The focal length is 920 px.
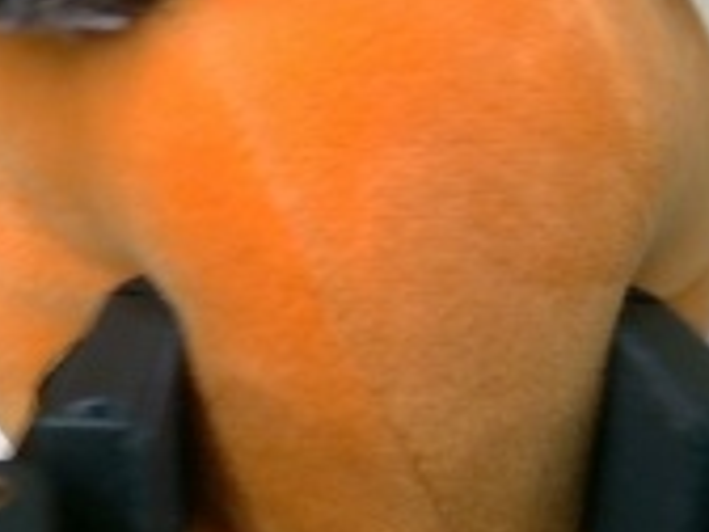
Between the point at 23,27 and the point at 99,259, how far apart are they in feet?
0.081

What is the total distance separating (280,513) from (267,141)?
1.32 inches

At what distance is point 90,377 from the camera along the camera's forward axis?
0.075 m

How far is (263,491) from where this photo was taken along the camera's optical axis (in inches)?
3.24

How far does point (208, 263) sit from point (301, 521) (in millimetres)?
25

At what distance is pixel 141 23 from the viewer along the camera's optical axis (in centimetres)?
7.7

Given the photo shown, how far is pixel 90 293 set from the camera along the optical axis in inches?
3.65

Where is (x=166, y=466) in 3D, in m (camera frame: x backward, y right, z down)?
(-0.075, -0.016, 0.017)

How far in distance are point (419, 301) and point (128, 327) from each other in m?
0.028

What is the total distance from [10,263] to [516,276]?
0.172 ft

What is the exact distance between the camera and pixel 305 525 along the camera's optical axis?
0.271 feet

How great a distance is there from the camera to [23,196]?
0.091 metres

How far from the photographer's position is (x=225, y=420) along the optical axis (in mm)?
81

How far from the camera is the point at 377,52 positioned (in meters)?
0.074

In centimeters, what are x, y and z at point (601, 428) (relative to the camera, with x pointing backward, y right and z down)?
(-8.7, 2.3, 1.5)

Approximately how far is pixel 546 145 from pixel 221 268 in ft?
0.094

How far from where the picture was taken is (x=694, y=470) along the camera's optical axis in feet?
0.236

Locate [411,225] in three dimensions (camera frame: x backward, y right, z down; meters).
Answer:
(-0.075, 0.004, -0.003)
